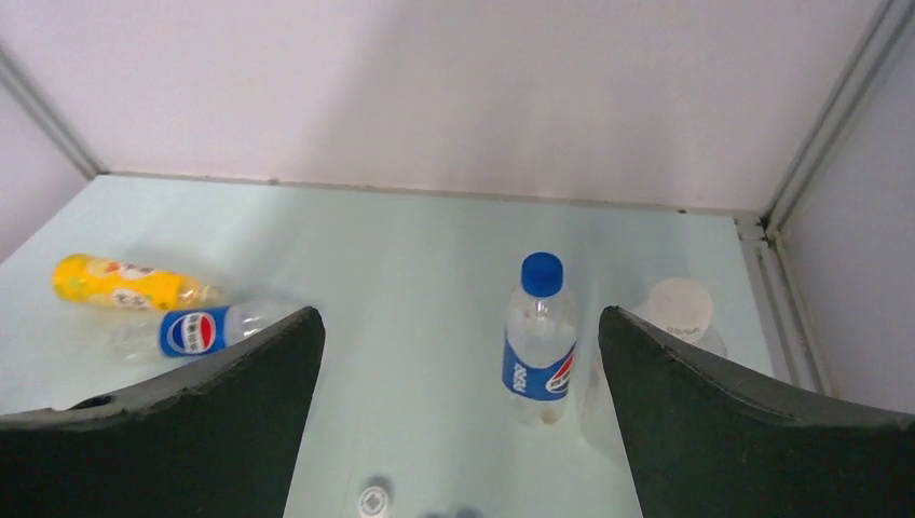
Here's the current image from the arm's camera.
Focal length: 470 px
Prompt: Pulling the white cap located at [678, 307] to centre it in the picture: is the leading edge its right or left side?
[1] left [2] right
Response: [1] left

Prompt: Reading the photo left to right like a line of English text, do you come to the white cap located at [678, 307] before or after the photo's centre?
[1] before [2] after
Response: [2] after

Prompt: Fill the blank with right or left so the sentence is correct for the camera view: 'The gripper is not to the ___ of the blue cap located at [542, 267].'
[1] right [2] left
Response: [1] right

